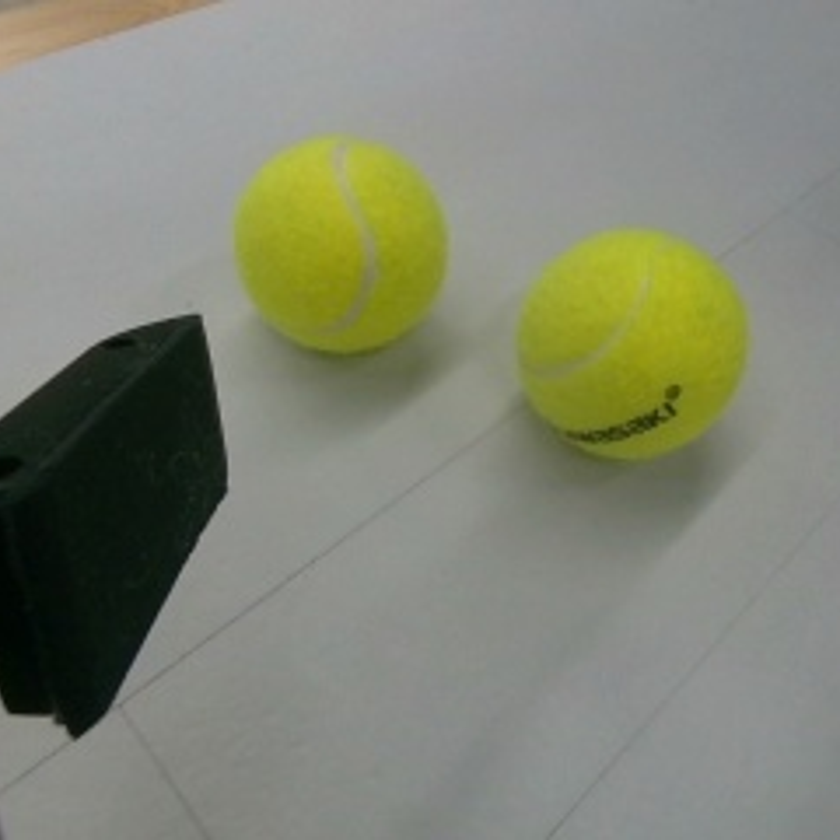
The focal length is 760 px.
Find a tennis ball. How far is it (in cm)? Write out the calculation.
Position in the image: (337, 218)
Endpoints: (341, 138), (341, 351)
Size in pixels = 351 - 138 = 213 px
Actual size ≈ 6.2 cm
Depth = focal length · actual size / size in pixels = 760 · 6.2 / 213 = 22.1 cm
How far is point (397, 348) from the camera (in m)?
0.260
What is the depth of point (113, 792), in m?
0.168
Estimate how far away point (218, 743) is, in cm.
17.7
